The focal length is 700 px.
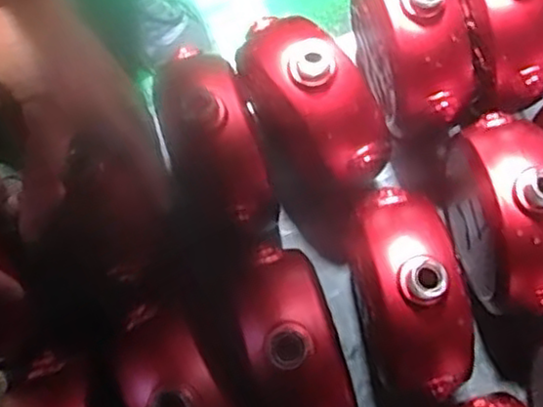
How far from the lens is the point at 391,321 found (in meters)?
0.434

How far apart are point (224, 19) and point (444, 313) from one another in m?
0.622

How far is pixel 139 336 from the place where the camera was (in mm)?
472

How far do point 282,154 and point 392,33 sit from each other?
0.126 meters

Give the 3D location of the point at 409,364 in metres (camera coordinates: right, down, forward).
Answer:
(0.086, 0.098, 0.434)

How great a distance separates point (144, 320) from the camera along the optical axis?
0.463 meters

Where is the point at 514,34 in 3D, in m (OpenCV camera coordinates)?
(0.175, -0.122, 0.488)

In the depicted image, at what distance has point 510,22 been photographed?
0.483 metres

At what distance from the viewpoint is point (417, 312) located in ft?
1.392

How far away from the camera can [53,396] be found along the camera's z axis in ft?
1.490

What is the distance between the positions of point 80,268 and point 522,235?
330mm

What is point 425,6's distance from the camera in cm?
45.8

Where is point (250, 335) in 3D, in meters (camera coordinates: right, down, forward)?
(-0.011, 0.079, 0.434)

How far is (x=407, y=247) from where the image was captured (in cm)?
46.5

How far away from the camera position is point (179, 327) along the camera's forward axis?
44.7cm
